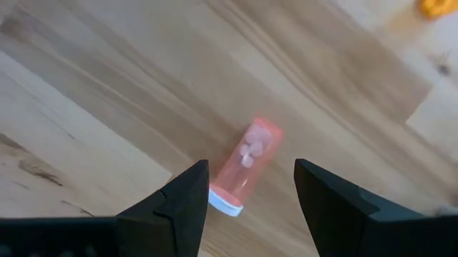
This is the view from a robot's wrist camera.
If the jaws kept going straight ahead, would they pass within 0.029 m of the white cap? Write 1 for yes and 0 for no.

0

Along the hand's own axes, what displacement gets it to the pink medicine bottle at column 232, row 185 (m)?

Approximately 0.012 m to the left, 0.040 m down and 0.045 m forward.

